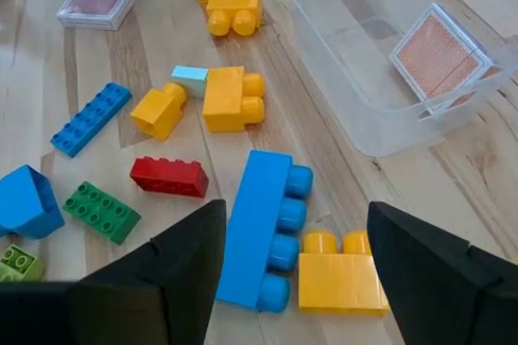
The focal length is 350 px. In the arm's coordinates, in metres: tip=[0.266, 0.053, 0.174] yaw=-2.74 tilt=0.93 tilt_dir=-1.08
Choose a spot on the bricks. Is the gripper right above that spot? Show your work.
Bricks: pixel (265, 227)
Going straight down, the gripper lands at: (309, 302)
Offset right in the image ≈ -0.031 m
Offset up in the image ≈ 0.057 m
Image right, in the arm's axes = (cos(yaw), sin(yaw)) = (cos(-2.74), sin(-2.74)) = (-0.920, -0.391)
Image up, in the arm's axes = (-sin(yaw), cos(yaw)) = (0.391, -0.920)
Move = offset right * image right + offset up * image up = -0.031 * (-0.920, -0.391) + 0.057 * (0.391, -0.920) = (0.051, -0.040) m
New position = tip + move = (0.266, 0.053) + (0.051, -0.040) = (0.317, 0.013) m
Distance to move = sqrt(0.051^2 + (-0.040)^2) = 0.065 m
Lined up (within 0.02 m)? 0.065 >= 0.02, so no
